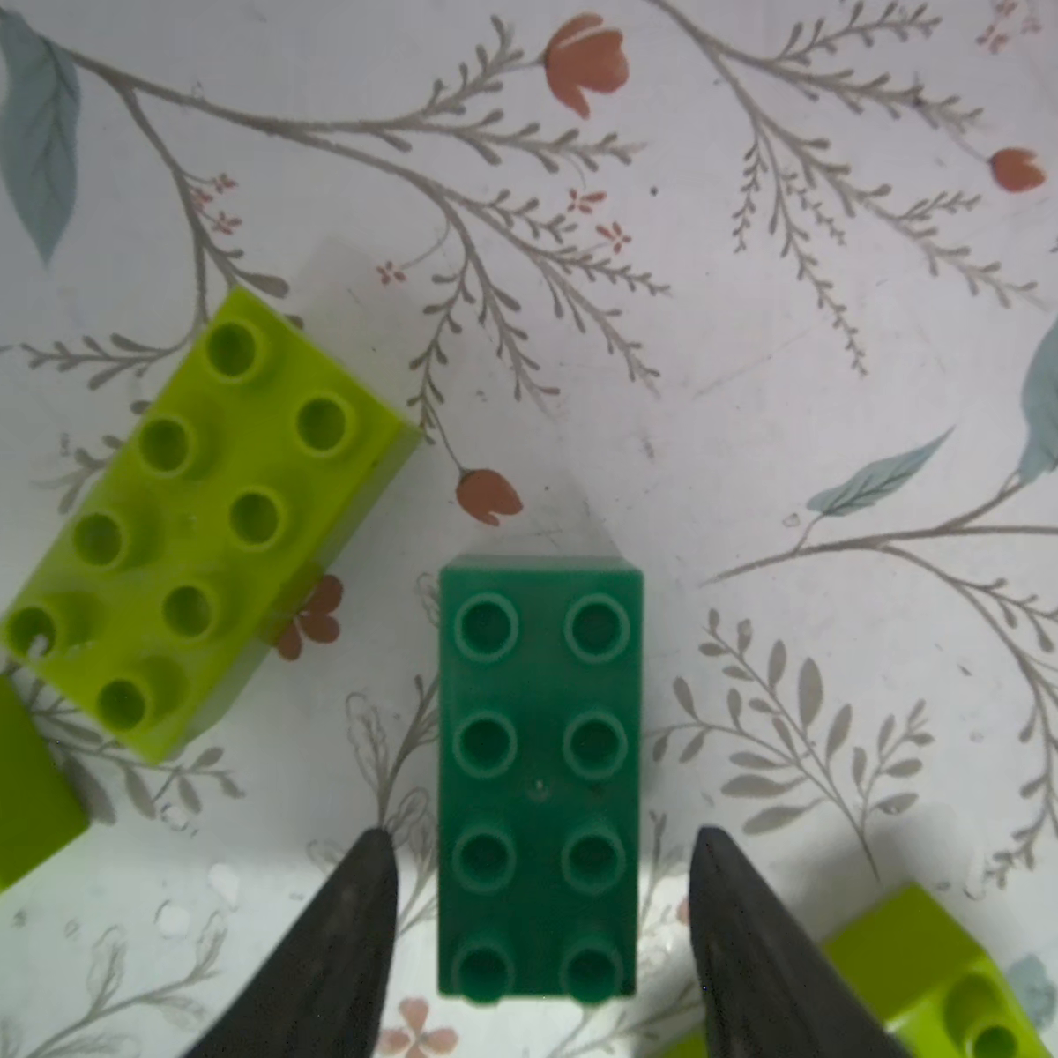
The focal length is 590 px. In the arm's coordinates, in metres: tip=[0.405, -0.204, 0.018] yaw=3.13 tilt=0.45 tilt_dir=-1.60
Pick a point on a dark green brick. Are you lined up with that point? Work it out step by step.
Dark green brick: at (540, 732)
Going straight down, the gripper lands at: (551, 857)
Error right in the image ≈ -0.002 m
Error up in the image ≈ 0.022 m
Image right, in the arm's axes = (cos(yaw), sin(yaw)) = (cos(3.13), sin(3.13)) = (-1.000, 0.012)
Image up, in the arm's axes = (-sin(yaw), cos(yaw)) = (-0.012, -1.000)
Move = error right * image right + error up * image up = -0.002 * (-1.000, 0.012) + 0.022 * (-0.012, -1.000) = (0.002, -0.022) m
New position = tip + move = (0.405, -0.204) + (0.002, -0.022) = (0.407, -0.226) m
Length of the move = sqrt(0.002^2 + (-0.022)^2) = 0.022 m
Lined up (within 0.02 m)? 0.022 >= 0.02, so no
